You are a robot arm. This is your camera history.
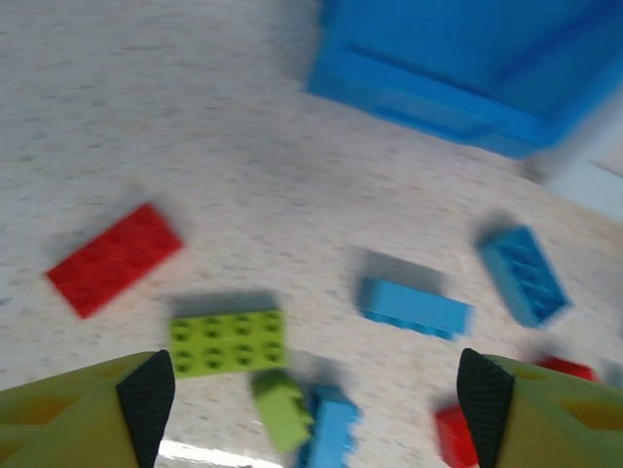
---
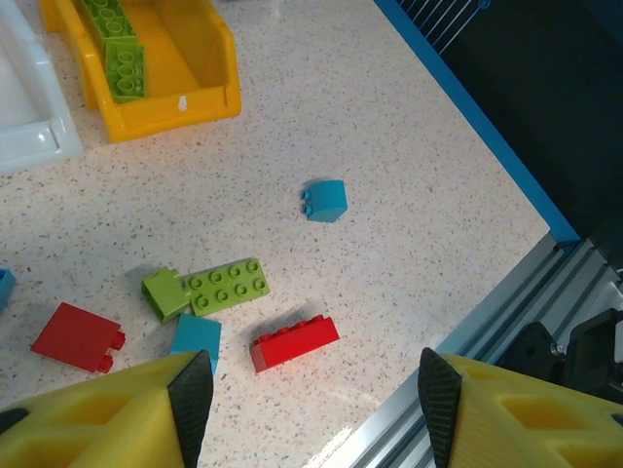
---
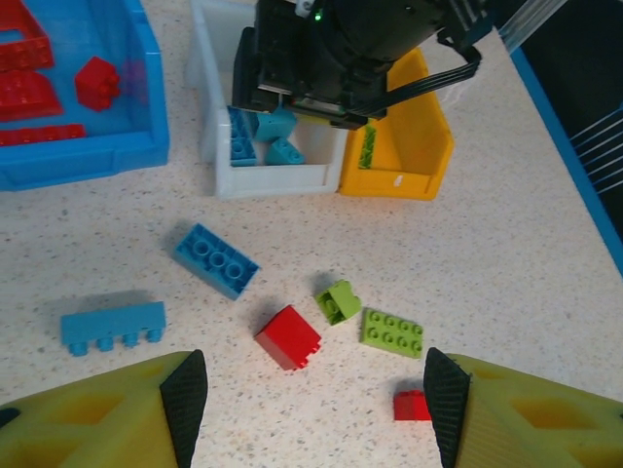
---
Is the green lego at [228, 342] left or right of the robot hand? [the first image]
left

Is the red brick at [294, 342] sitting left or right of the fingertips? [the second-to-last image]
left

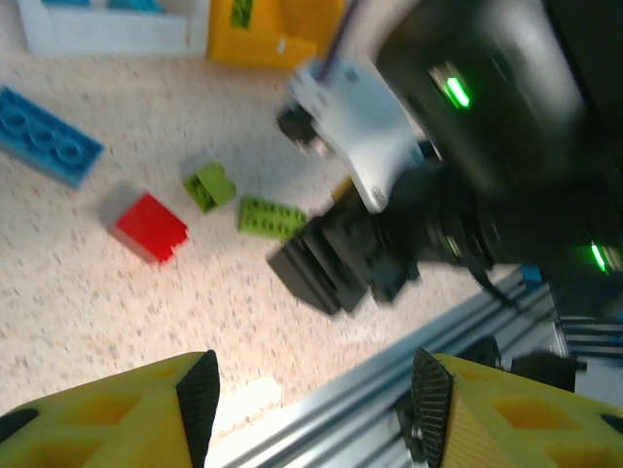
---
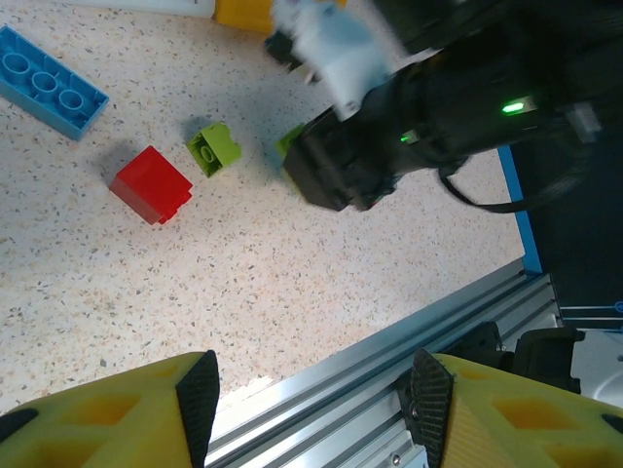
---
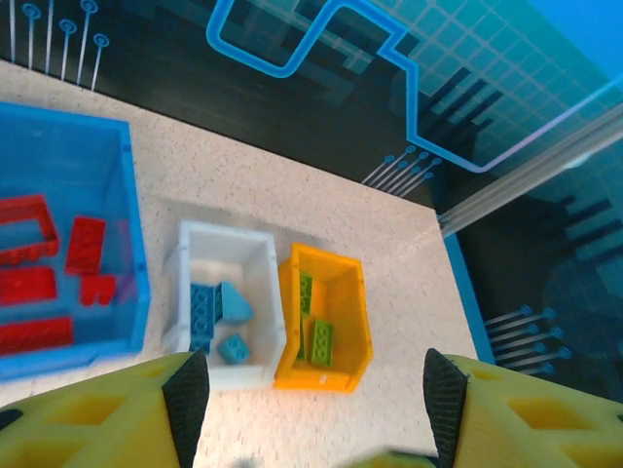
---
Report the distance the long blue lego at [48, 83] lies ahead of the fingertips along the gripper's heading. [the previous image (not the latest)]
~7.1 inches

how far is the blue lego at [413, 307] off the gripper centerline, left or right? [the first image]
right: 2.2 inches

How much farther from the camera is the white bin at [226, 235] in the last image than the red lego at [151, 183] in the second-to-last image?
8.3 inches

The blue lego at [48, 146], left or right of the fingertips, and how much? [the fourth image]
left: 6.7 inches

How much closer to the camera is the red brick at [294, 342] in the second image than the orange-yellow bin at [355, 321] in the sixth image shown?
9.5 inches

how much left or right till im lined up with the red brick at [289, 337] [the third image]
left: 0.8 inches

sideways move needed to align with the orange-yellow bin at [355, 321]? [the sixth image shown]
right: 2.1 inches

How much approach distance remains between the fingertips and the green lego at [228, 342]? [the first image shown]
~3.5 inches

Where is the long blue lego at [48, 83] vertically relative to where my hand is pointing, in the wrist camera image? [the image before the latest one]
up: 2.0 inches

